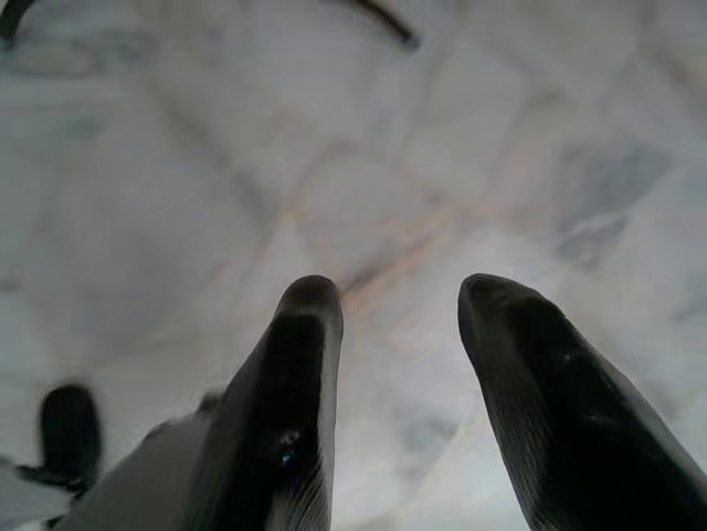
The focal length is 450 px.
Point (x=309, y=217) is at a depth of 69 cm.
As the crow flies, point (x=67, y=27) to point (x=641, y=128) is 103 cm.
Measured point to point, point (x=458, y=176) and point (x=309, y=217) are 26 cm apart.
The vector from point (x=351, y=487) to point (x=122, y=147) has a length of 66 cm.
